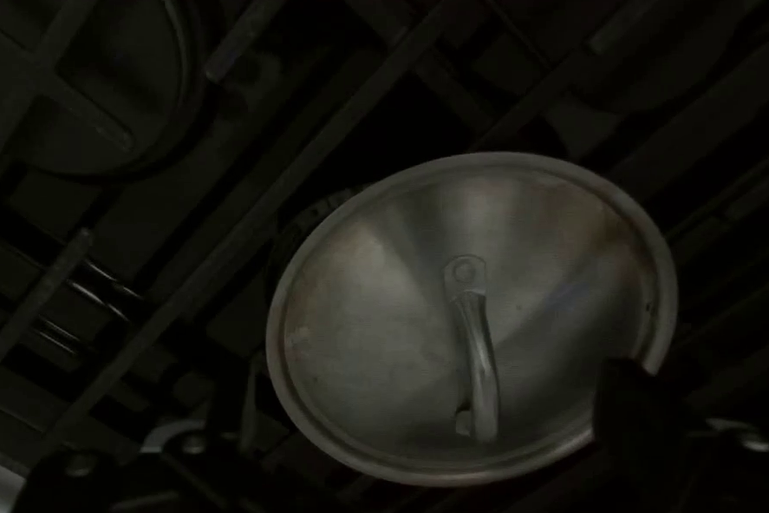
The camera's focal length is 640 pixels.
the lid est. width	185 mm
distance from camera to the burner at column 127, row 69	266 mm
